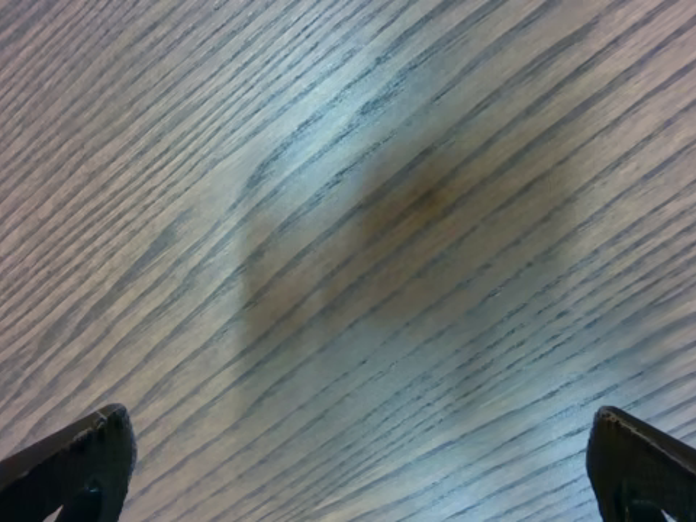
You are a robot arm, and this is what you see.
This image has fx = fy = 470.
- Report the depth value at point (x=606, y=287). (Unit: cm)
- 15.3cm
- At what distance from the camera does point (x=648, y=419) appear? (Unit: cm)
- 16.1cm
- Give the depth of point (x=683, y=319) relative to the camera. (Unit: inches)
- 6.0in
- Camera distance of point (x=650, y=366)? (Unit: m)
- 0.157m
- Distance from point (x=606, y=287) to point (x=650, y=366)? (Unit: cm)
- 3.2cm
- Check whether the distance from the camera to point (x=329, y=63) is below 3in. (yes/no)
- No
